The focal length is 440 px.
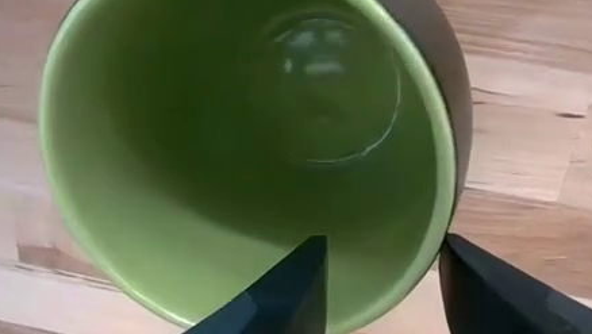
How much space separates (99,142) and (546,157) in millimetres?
163

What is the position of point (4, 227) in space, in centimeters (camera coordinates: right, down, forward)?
(-15.5, 3.3, 25.2)

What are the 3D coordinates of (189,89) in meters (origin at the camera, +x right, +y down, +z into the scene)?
(-0.033, -0.024, 0.145)

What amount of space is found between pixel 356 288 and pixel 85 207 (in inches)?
2.69

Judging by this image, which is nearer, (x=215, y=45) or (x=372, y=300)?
(x=372, y=300)

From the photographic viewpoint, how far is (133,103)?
12.3cm

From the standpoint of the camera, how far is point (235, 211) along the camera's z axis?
14.6cm

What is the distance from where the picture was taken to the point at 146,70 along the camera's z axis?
0.123m

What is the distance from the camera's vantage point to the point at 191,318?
108mm

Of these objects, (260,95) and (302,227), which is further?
(260,95)

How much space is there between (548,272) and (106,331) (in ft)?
0.781

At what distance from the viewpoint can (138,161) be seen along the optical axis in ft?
0.418

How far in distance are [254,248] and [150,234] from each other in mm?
31

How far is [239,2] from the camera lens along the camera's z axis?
13.9 centimetres

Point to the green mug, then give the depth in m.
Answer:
(245, 137), 0.166 m

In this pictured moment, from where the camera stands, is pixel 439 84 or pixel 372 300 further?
pixel 372 300

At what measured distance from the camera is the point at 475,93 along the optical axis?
0.171m

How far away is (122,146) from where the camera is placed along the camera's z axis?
0.123m
